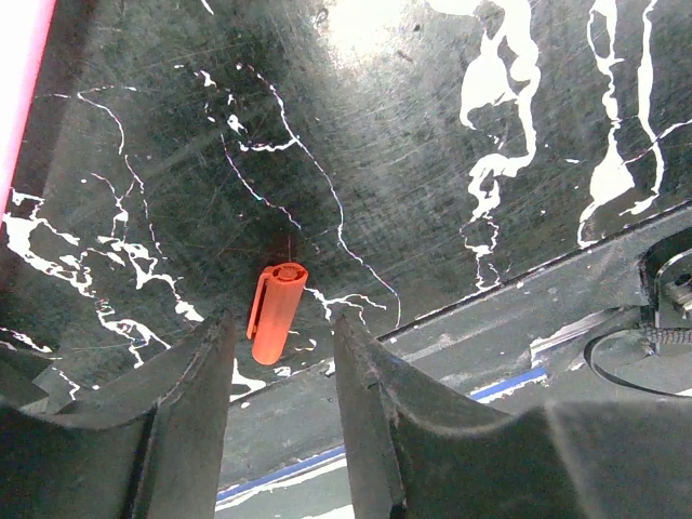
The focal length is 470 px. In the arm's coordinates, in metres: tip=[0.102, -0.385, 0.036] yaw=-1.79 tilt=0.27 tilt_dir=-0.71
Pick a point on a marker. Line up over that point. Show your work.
Marker: at (282, 280)
Going straight down, the gripper lands at: (278, 303)
Offset right in the image ≈ 0.001 m
Offset up in the image ≈ 0.008 m
Image right, in the arm's axes = (cos(yaw), sin(yaw)) = (cos(-1.79), sin(-1.79)) = (-0.217, -0.976)
Image up, in the arm's axes = (-sin(yaw), cos(yaw)) = (0.976, -0.217)
Move = offset right * image right + offset up * image up = 0.001 * (-0.217, -0.976) + 0.008 * (0.976, -0.217) = (0.008, -0.003) m
Goal = tip + move = (0.102, -0.385) + (0.008, -0.003) = (0.110, -0.388) m
Distance to move = sqrt(0.008^2 + (-0.003)^2) = 0.009 m
Lined up before the move (within 0.02 m)? 0.009 < 0.02, so yes
